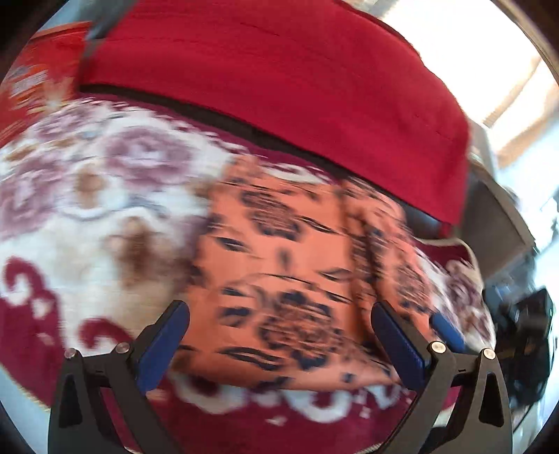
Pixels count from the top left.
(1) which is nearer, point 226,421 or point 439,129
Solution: point 226,421
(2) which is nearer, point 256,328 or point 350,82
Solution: point 256,328
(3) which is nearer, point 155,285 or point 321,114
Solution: point 155,285
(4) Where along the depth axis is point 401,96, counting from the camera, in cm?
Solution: 40
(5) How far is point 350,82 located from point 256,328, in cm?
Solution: 53
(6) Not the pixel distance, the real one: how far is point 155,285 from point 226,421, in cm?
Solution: 15
